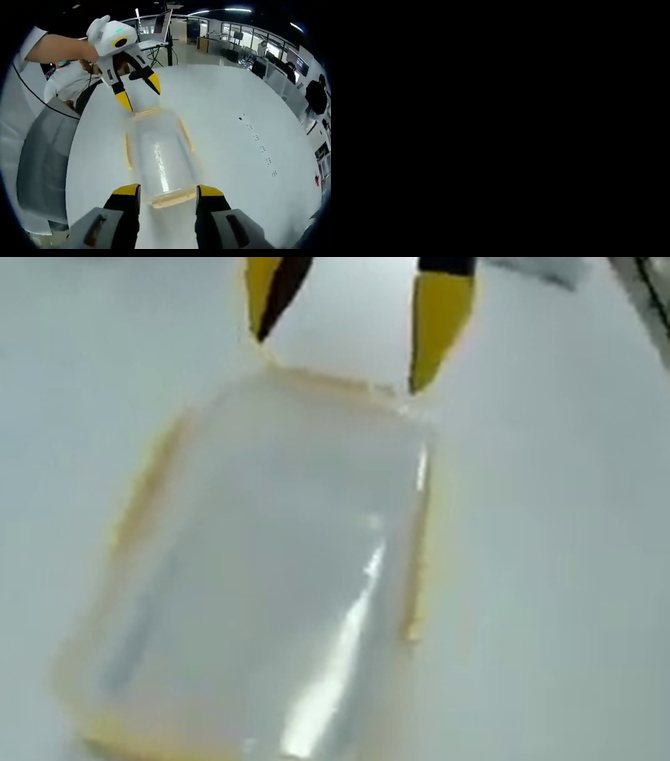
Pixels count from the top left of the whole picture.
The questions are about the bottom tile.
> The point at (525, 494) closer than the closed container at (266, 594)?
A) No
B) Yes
A
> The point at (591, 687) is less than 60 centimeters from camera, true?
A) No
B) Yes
B
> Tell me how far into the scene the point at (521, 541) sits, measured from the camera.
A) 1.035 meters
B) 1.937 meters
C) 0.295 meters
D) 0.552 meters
C
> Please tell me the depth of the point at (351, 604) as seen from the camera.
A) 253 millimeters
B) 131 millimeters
A
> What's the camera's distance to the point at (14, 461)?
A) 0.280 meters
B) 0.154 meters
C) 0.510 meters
A
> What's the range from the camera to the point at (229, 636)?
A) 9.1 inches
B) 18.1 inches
A
